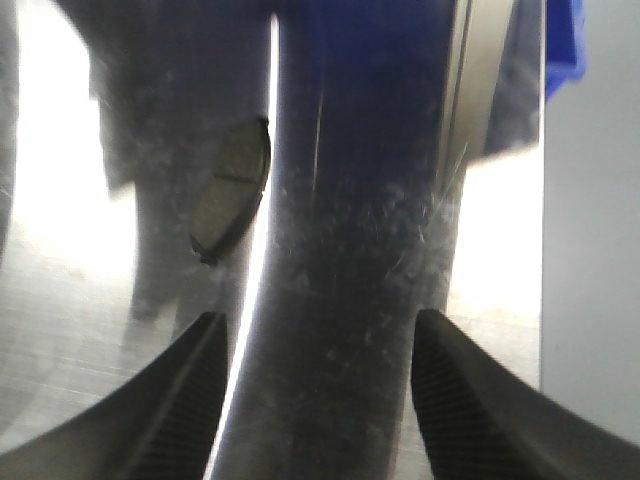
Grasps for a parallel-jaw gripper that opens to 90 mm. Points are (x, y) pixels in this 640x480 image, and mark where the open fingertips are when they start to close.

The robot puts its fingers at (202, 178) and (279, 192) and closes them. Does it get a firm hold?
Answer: Yes

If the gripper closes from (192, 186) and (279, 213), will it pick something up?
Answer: Yes

